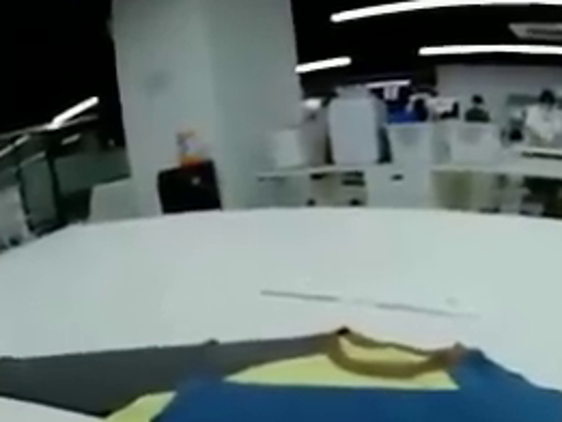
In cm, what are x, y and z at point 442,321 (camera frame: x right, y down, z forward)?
(17.2, 11.2, 45.3)

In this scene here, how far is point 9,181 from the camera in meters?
5.427

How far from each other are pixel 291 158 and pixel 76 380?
252.4 centimetres

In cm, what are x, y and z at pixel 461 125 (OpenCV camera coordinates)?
(94.8, -51.2, 233.8)

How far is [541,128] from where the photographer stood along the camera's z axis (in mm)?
5239

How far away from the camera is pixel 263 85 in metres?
3.441

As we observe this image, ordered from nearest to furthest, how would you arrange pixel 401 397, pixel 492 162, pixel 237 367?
pixel 401 397 < pixel 237 367 < pixel 492 162

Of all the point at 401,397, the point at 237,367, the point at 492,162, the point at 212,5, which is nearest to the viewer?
the point at 401,397

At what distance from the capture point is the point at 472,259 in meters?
0.662

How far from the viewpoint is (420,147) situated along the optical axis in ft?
8.084

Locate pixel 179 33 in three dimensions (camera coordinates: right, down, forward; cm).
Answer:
(-72.0, -133.3, 310.1)

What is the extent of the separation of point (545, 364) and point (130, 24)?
371.1cm

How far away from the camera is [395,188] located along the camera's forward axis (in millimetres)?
2475

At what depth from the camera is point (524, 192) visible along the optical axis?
461.8cm

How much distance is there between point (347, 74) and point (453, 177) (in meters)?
4.541

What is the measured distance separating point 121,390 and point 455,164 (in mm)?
2296

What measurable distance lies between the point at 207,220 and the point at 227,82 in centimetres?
201.8

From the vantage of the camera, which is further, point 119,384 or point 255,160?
point 255,160

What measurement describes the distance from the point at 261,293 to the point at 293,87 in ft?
10.935

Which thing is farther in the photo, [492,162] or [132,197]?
[492,162]

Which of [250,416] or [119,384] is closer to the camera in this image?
[250,416]

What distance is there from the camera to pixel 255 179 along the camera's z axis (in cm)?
324.7

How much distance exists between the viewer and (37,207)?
5704 millimetres
